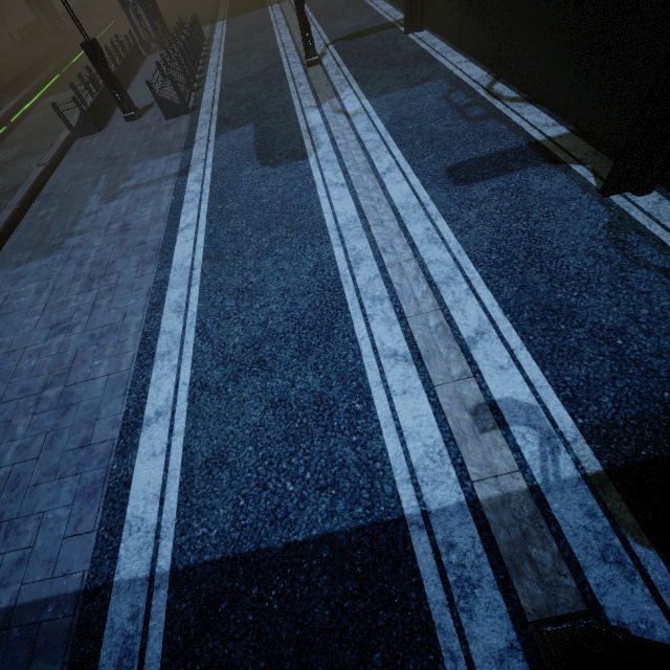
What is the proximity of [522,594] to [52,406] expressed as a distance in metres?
7.15

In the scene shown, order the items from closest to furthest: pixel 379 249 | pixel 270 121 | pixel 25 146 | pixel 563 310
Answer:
pixel 563 310 → pixel 379 249 → pixel 270 121 → pixel 25 146

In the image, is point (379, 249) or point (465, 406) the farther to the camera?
point (379, 249)

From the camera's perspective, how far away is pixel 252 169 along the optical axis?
9.25 metres

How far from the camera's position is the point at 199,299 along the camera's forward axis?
655 centimetres

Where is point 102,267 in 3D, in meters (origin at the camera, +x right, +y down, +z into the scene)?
(-5.46, -1.58, 7.86)

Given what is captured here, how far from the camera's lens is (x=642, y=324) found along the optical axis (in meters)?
4.55

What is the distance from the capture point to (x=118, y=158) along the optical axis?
11555 millimetres

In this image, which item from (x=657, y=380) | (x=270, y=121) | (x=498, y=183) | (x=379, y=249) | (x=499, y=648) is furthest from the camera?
(x=270, y=121)

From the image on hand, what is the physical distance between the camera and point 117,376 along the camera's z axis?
19.0ft

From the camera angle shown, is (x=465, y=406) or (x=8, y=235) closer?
(x=465, y=406)

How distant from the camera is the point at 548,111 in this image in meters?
8.09

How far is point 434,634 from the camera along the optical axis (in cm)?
317

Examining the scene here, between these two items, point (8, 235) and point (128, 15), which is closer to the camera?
point (8, 235)

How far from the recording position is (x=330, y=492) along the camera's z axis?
13.4 ft

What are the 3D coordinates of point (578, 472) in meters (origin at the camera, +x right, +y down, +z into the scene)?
(2.69, 1.52, 3.70)

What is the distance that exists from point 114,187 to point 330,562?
1171 cm

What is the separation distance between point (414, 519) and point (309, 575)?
4.21ft

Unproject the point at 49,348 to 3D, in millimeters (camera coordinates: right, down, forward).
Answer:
(-5592, 257, 6566)

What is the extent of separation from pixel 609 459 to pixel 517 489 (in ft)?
3.56

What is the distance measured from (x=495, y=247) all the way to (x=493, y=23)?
8078 millimetres

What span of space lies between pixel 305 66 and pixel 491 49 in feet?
24.1

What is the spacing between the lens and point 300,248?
22.5ft
